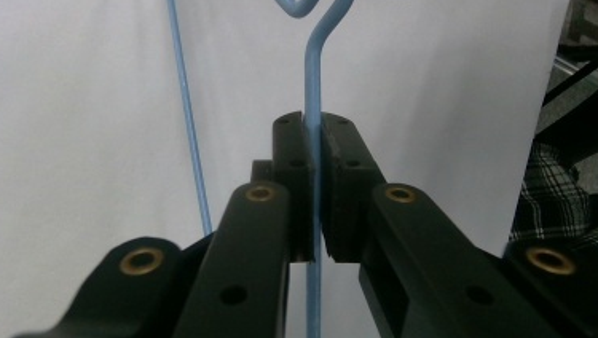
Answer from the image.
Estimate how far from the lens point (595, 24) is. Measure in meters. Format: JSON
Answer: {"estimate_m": 1.311}
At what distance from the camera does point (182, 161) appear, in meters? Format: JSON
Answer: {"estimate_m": 0.199}
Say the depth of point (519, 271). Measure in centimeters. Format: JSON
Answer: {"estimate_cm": 6.2}
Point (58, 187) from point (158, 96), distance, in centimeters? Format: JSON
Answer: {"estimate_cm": 7.4}
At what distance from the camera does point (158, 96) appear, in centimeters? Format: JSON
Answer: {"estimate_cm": 20.7}
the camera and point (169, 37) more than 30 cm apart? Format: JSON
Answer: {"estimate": false}
